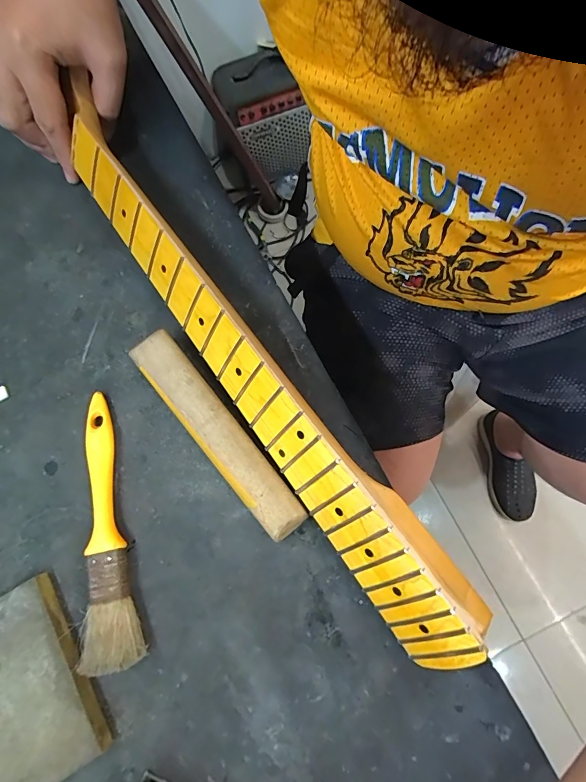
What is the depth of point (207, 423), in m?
0.275
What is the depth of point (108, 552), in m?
0.274
